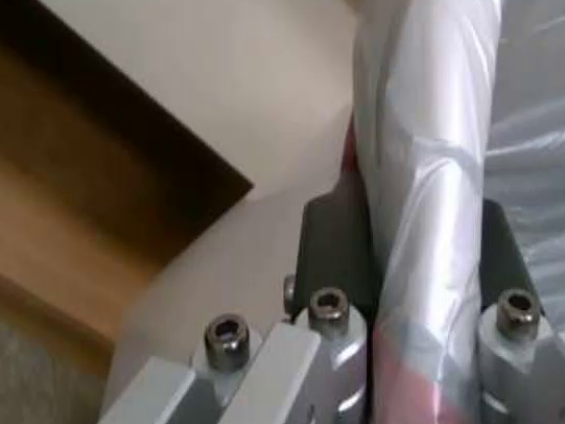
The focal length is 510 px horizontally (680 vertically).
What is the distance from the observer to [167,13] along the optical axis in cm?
32.0

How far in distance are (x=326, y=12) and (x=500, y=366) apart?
247 millimetres

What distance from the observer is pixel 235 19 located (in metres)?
0.32

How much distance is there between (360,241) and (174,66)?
0.25 metres

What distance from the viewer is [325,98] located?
13.55 inches

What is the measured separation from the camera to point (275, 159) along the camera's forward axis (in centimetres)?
37.8

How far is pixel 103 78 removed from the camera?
25.76 inches

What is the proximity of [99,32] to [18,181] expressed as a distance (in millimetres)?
244

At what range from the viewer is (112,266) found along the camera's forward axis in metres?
0.55

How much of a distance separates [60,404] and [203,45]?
1.065 feet

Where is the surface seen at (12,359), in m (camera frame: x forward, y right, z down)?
(0.507, -0.246, 0.101)

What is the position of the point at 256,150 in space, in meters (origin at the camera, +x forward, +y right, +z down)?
(0.374, -0.018, -0.033)

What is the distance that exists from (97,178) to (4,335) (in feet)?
0.48

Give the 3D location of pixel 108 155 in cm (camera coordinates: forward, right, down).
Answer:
(60.8, -19.6, -4.9)

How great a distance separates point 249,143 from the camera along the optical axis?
0.37 metres

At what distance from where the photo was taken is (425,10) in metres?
0.11

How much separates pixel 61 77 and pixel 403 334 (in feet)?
1.96

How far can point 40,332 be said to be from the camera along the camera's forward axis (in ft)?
1.71
